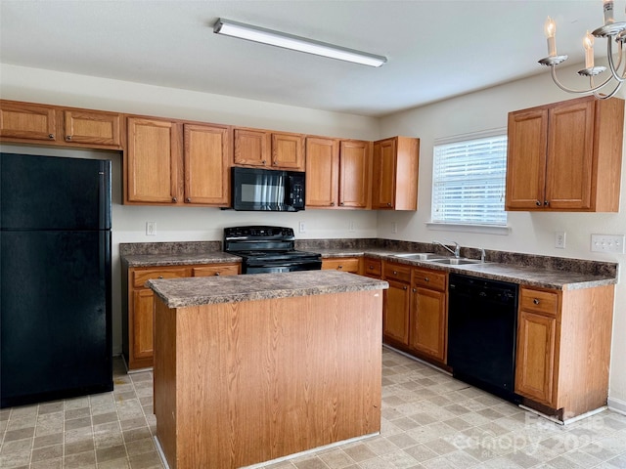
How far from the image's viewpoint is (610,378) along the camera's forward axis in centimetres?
299

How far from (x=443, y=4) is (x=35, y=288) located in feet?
10.2

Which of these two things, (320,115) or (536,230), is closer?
(536,230)

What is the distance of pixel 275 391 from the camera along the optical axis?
2.23m

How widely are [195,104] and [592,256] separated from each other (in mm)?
3702

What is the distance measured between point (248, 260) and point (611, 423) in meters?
2.93

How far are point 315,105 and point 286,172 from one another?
3.00ft

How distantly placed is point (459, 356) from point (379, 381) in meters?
1.17

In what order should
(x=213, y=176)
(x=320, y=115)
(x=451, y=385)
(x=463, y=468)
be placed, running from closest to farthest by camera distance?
1. (x=463, y=468)
2. (x=451, y=385)
3. (x=213, y=176)
4. (x=320, y=115)

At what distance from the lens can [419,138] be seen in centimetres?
470

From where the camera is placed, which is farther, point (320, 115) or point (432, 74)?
point (320, 115)

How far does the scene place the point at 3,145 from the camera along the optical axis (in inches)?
136

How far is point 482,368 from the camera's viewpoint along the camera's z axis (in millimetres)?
3217

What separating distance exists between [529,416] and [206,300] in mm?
2324

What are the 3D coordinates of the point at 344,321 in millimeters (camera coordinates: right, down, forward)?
(181, 499, 2420)

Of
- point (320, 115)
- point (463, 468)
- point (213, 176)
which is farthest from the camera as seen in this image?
point (320, 115)

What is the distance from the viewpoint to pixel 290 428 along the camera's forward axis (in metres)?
2.29

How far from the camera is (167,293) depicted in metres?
2.04

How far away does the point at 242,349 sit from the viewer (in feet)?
6.98

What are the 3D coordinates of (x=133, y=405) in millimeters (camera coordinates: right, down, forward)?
(-1237, 1183, 2924)

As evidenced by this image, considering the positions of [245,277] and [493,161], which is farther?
[493,161]

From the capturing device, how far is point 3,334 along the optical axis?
110 inches

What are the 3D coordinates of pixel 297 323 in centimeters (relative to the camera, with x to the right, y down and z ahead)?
(-8, 48, 228)
